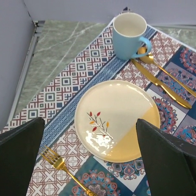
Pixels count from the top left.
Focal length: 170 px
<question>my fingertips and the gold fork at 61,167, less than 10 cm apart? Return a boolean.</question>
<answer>false</answer>
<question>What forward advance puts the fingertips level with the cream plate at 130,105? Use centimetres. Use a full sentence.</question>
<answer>Only counting the approach direction, the cream plate at 130,105 is forward of the fingertip plane by 18.3 cm.</answer>
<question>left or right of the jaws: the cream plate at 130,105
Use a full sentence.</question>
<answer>Relative to the gripper, the cream plate at 130,105 is on the right.</answer>
